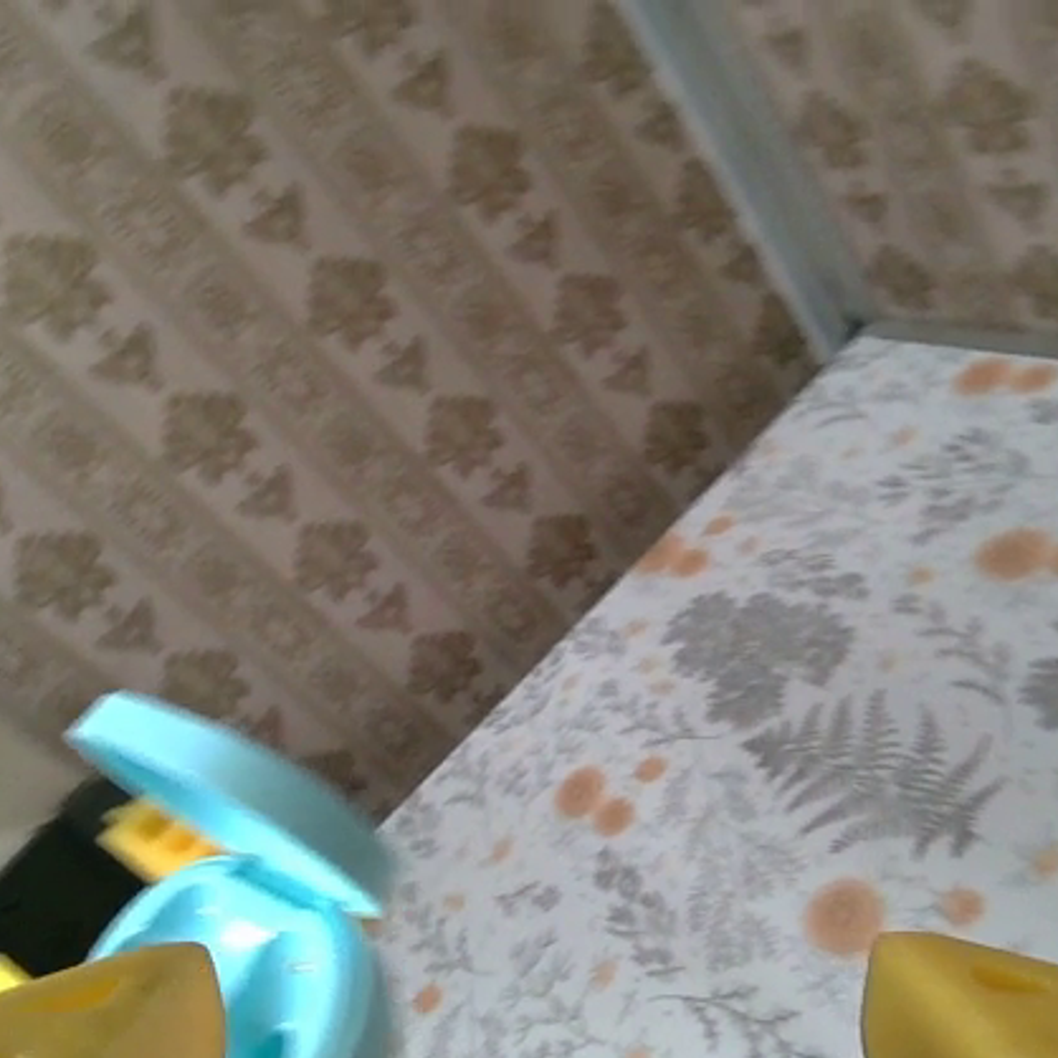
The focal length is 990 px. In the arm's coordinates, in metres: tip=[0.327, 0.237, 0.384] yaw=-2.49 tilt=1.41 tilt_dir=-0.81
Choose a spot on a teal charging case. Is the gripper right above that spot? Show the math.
Teal charging case: pixel (279, 904)
Where the gripper would land: below the image
Error right in the image ≈ -0.055 m
Error up in the image ≈ 0.041 m
Image right, in the arm's axes = (cos(yaw), sin(yaw)) = (cos(-2.49), sin(-2.49)) = (-0.795, -0.606)
Image up, in the arm's axes = (-sin(yaw), cos(yaw)) = (0.606, -0.795)
Move = error right · image right + error up · image up = -0.055 · (-0.795, -0.606) + 0.041 · (0.606, -0.795) = (0.069, 0.001) m
Target = tip + move = (0.327, 0.237) + (0.069, 0.001) = (0.396, 0.238) m
Distance to move = √(0.069² + 0.001²) = 0.069 m
Lined up (within 0.02 m)? 0.069 ≥ 0.02, so no
